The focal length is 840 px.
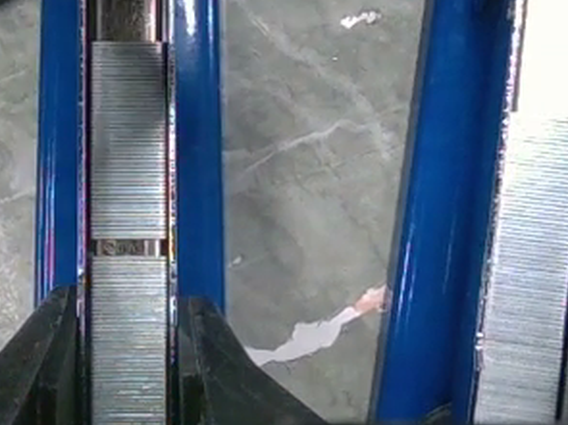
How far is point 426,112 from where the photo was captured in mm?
156

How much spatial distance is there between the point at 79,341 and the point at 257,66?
0.212 feet

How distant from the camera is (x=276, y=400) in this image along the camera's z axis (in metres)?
0.095

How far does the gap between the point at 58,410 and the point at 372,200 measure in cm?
7.4

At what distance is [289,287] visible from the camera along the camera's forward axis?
16.1 centimetres

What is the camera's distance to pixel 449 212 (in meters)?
0.153

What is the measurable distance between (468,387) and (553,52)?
53 mm

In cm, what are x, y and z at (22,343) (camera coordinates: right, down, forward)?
(-3.7, 1.9, 11.4)

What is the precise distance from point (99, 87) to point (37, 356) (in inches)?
1.82

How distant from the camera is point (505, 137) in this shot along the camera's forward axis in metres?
0.134

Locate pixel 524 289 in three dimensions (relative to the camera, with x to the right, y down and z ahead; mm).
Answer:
(36, 12, 133)

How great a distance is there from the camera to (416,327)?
0.154 meters

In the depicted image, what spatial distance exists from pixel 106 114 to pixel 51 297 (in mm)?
32

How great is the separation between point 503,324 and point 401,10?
0.210 feet

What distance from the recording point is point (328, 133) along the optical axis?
16.2 cm

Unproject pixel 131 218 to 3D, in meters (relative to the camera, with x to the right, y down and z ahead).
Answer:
(-0.025, 0.001, 0.132)

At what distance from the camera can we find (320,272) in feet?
0.529

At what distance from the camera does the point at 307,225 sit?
0.530 feet
